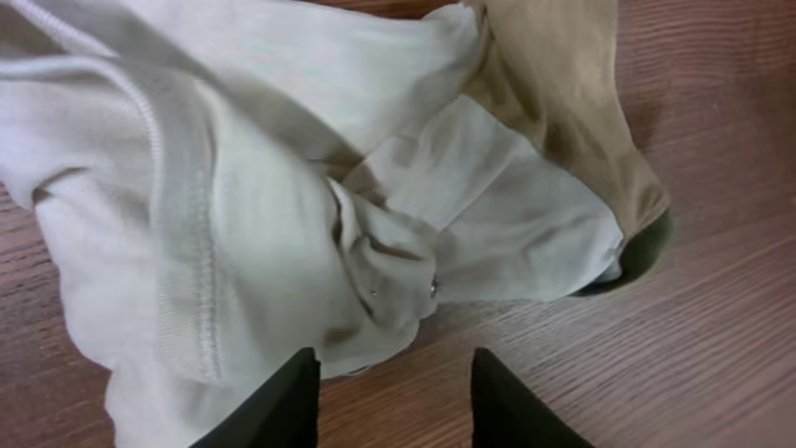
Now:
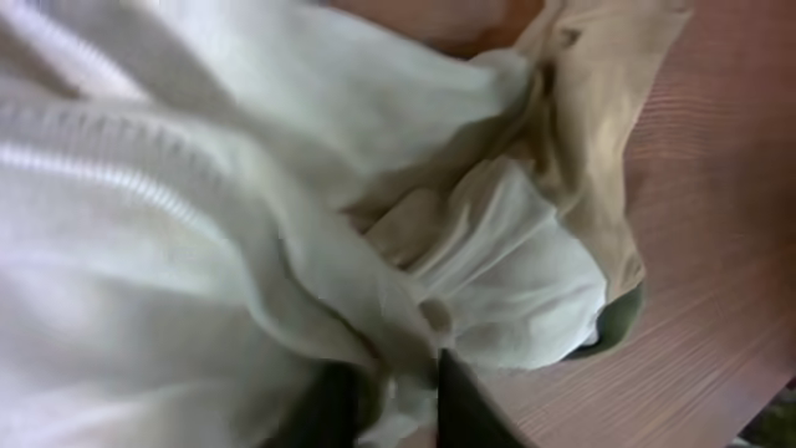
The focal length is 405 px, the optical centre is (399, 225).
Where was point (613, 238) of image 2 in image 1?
[613, 167]
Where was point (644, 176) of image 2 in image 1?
[660, 106]
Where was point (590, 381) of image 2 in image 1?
[643, 328]
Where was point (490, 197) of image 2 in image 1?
[461, 126]
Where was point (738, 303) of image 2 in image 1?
out of view
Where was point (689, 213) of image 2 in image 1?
[733, 142]
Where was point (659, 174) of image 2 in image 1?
[679, 103]
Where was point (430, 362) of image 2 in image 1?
moved
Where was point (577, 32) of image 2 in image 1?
out of view
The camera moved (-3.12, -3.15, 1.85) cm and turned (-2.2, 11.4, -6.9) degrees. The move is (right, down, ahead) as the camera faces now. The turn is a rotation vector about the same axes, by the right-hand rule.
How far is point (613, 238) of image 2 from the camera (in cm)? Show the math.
Same point in image 1: (613, 167)
Lens distortion: small
With the camera's turn undone = (613, 167) rotated by (2.2, -11.4, 6.9) degrees = (525, 176)
Parallax in x = 525 − 613 = -88 px
Pixels from centre = 525 − 399 = 126 px
Depth = (focal length × move right − pixels from centre × move ahead) ÷ parallax = (405 × (-3.12) − 126 × 1.85) ÷ (-88) = (-1263.6 − 233.1) ÷ (-88) = -1496.7 ÷ (-88) = 17.0 cm
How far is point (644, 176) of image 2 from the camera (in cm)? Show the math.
Same point in image 1: (660, 106)
Lens distortion: small
With the camera's turn undone = (660, 106) rotated by (2.2, -11.4, 6.9) degrees = (571, 127)
Parallax in x = 571 − 644 = -73 px
Pixels from centre = 571 − 399 = 172 px
Depth = (focal length × move right − pixels from centre × move ahead) ÷ parallax = (405 × (-3.12) − 172 × 1.85) ÷ (-73) = (-1263.6 − 318.2) ÷ (-73) = -1581.8 ÷ (-73) = 21.7 cm
